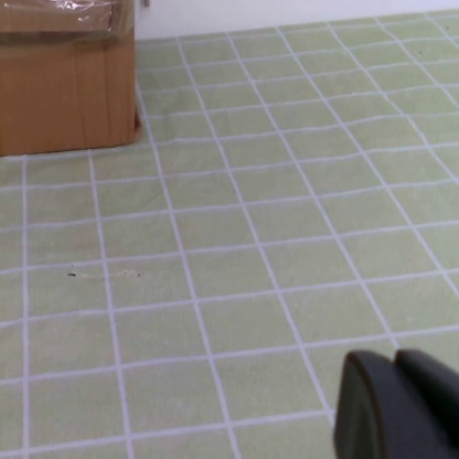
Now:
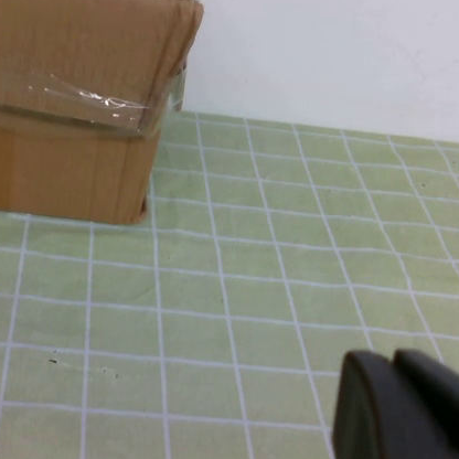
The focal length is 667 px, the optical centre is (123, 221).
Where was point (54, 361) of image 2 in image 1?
[73, 274]
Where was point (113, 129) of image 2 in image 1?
[84, 35]
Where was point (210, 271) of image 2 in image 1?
[216, 169]
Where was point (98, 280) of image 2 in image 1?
[105, 197]
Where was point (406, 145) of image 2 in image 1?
[396, 22]
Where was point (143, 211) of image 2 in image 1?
[138, 127]
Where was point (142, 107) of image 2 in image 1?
[108, 3]
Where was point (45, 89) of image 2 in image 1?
[6, 6]
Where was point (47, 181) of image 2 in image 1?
[34, 112]
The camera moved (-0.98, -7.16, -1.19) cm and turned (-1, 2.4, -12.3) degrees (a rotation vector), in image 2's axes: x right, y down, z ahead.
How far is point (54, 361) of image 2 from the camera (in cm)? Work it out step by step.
Same point in image 1: (73, 274)
Lens distortion: small
With the camera's turn undone = (73, 274) rotated by (1, -2.4, 12.3) degrees = (36, 248)
Parallax in y = 248 - 361 = -113 px
Pixels from centre = 248 - 221 = 27 px
Depth = (focal length * move down - pixels from centre * move ahead) / parallax = (667 * (-7.16) - 27 * (-1.19)) / (-113) = (-4775.72 - (-32.13)) / (-113) = -4743.59 / (-113) = 42.0 cm
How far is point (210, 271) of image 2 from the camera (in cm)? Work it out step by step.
Same point in image 1: (216, 169)
Lens distortion: small
With the camera's turn undone = (216, 169) rotated by (1, -2.4, 12.3) degrees = (198, 176)
Parallax in y = 176 - 271 = -95 px
Pixels from centre = 176 - 221 = -45 px
Depth = (focal length * move down - pixels from centre * move ahead) / parallax = (667 * (-7.16) - (-45) * (-1.19)) / (-95) = (-4775.72 - 53.55) / (-95) = -4829.27 / (-95) = 50.8 cm
